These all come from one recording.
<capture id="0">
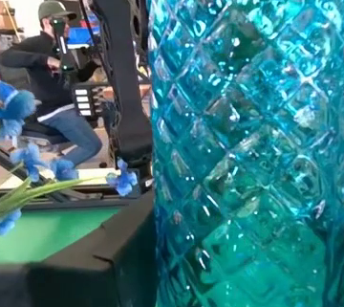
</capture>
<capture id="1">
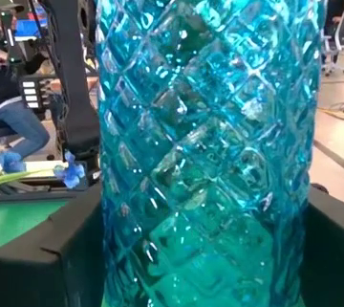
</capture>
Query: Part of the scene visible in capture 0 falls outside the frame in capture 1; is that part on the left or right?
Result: left
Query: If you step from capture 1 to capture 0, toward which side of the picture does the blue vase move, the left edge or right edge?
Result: right edge
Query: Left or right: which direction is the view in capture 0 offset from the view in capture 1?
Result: left
